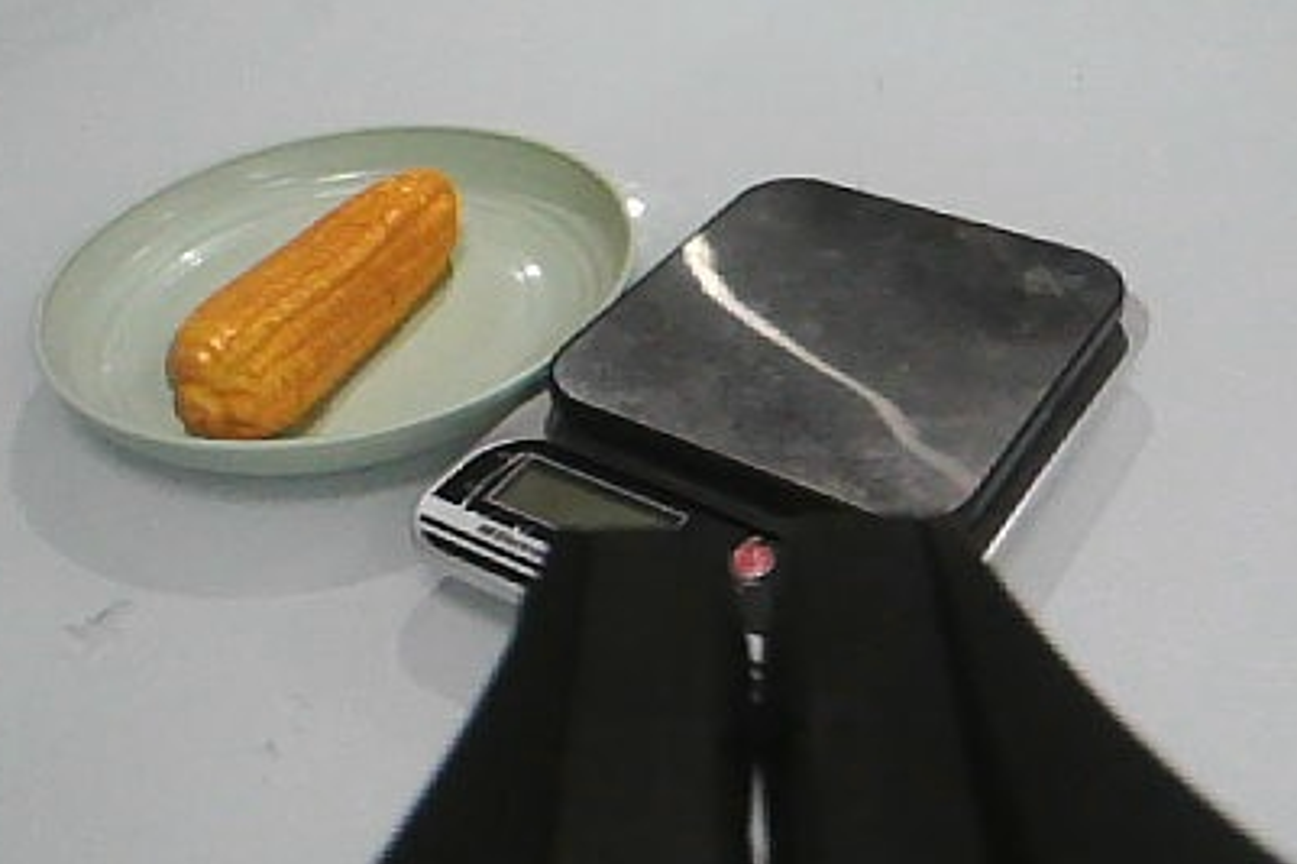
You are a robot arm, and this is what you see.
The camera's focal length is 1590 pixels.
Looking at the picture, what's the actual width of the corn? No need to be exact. It's about 0.04 metres across.
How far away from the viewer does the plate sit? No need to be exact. About 0.58 metres.
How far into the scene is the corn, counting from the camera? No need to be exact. 0.48 metres from the camera.
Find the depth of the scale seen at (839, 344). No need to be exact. Maybe 0.47 metres.
